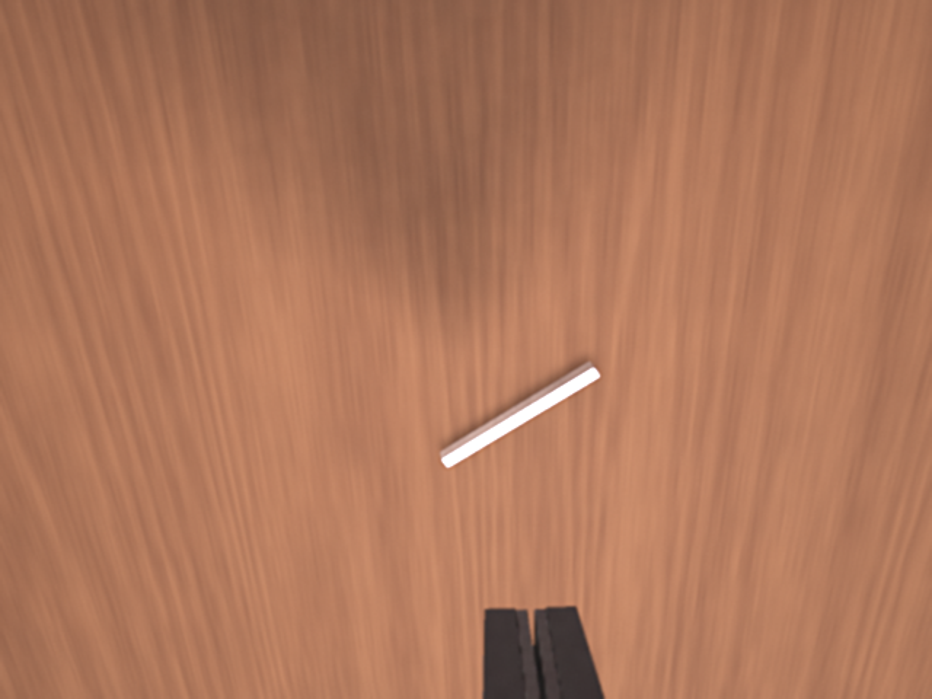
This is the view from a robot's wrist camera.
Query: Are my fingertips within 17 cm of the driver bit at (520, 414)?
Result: Yes
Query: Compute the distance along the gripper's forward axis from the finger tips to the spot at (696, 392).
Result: 8.9 cm
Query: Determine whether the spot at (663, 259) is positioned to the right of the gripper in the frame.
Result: Yes
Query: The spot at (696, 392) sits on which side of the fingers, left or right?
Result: Right
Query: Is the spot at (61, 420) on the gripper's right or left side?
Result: Left
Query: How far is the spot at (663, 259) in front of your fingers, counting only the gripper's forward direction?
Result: 8.9 cm
